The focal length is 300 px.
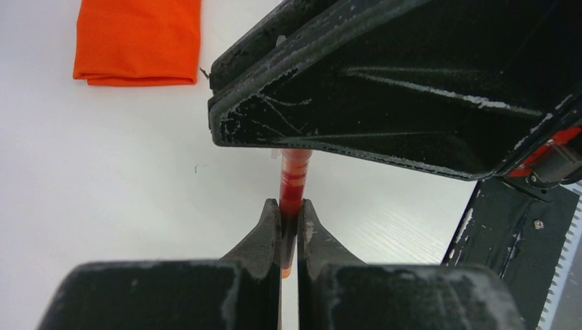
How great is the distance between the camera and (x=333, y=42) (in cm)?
6.8

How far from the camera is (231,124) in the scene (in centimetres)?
8.4

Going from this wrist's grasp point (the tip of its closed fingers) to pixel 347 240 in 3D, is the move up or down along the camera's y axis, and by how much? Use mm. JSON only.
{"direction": "down", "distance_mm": 69}

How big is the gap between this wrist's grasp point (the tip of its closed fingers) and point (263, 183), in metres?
0.213

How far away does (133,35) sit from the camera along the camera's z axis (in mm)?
384

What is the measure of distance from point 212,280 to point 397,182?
1.171 ft

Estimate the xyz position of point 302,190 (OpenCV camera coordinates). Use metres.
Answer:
(0.003, 0.011, 0.127)

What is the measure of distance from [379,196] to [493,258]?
14.8cm

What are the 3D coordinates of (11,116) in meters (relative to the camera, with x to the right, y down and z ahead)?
(-0.357, -0.062, 0.369)

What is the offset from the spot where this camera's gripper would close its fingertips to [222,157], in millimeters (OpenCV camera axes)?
(-88, -28, 216)

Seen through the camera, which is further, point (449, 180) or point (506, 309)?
point (449, 180)

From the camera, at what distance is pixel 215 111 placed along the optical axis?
0.269 ft

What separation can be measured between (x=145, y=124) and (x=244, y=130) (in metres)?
0.338

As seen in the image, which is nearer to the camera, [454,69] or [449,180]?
[454,69]

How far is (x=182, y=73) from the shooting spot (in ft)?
1.233

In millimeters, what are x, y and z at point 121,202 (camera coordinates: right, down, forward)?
(-206, 43, 347)

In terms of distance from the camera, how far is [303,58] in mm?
71

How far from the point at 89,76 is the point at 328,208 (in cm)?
34.1

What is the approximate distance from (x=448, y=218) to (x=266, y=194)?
221mm

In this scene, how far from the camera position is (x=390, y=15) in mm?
63

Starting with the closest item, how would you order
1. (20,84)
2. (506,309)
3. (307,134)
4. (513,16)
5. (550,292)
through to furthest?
(506,309) < (513,16) < (307,134) < (550,292) < (20,84)

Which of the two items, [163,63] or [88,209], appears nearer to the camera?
[88,209]

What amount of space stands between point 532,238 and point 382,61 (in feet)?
1.292

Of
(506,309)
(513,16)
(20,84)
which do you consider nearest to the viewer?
(506,309)

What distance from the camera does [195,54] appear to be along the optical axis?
38.6 centimetres

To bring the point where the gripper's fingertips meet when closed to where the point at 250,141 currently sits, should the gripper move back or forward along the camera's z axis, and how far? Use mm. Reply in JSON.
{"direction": "back", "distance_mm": 60}

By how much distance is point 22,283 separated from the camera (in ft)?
1.055
